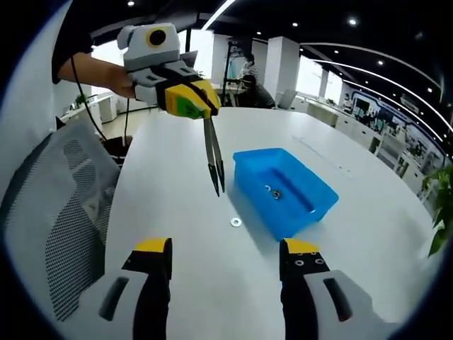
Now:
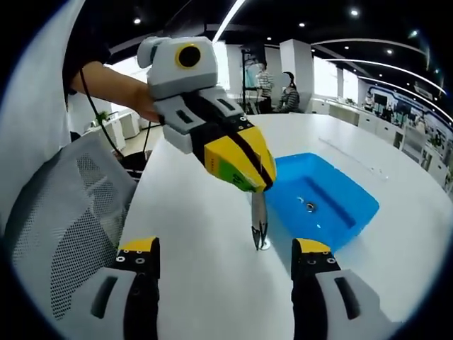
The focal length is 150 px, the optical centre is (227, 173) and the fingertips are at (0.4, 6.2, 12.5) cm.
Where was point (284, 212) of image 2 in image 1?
[253, 197]
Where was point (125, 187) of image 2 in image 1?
[109, 172]
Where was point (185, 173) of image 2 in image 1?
[165, 159]
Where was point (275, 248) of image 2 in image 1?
[247, 228]
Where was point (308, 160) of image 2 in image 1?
[277, 154]
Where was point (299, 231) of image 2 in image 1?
[266, 214]
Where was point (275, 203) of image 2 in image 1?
[247, 190]
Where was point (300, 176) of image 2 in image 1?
[269, 168]
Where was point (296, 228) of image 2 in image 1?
[264, 211]
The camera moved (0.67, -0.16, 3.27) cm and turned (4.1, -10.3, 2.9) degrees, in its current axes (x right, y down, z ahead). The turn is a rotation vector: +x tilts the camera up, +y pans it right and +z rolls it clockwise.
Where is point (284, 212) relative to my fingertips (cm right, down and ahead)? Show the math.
In image 1: (253, 197)
Lens distortion: small
Without the rotation = (253, 197) rotated by (-4.1, 10.3, -2.9) degrees = (284, 208)
Parallax in y = 208 - 212 = -4 px, too small to triangulate
Depth by eye ≈ 18.6 cm
Right of the camera ≈ 7.6 cm
Down from the camera ≈ 5.2 cm
Offset = (right, down, depth) - fingertips = (7.6, 5.2, 18.6) - (0.4, 6.2, 12.5) = (7.2, -1.0, 6.1) cm
Between the fingers? no
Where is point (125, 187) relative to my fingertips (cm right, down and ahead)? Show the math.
In image 1: (109, 172)
Lens distortion: too large to triangulate
Depth by eye ≈ 26.8 cm
Right of the camera ≈ -21.9 cm
Down from the camera ≈ 3.1 cm
Offset = (right, down, depth) - fingertips = (-21.9, 3.1, 26.8) - (0.4, 6.2, 12.5) = (-22.3, -3.1, 14.3) cm
Between the fingers? no
